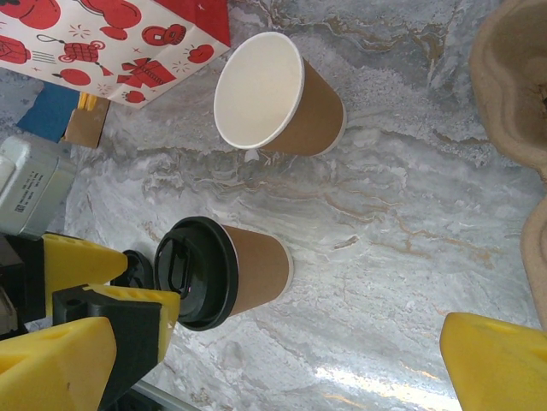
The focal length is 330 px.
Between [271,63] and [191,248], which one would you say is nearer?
[191,248]

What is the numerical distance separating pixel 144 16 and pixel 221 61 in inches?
4.00

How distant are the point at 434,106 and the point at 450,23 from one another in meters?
0.064

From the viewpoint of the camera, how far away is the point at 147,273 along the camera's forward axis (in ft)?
1.497

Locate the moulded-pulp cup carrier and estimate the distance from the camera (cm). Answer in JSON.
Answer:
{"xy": [513, 86], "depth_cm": 18.3}

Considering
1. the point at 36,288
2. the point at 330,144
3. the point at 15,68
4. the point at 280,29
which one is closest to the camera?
the point at 36,288

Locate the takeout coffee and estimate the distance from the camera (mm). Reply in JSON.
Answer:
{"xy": [252, 274], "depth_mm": 258}

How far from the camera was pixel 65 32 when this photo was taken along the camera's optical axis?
35.4 centimetres

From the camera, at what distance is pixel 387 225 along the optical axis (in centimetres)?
26.9

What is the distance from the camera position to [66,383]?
74 millimetres

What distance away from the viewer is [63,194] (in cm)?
17.2

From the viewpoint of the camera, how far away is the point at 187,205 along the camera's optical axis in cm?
43.4

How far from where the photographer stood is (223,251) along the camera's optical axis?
9.57 inches

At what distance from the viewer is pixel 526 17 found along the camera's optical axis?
0.184 m

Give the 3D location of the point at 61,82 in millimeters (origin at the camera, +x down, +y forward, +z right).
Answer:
(-165, 442, -286)

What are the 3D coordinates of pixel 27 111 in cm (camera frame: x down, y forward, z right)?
(-19.6, 68.9, -51.5)

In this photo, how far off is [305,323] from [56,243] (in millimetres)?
212

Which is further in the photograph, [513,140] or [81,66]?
[81,66]

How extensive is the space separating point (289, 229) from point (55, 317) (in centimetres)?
21.3
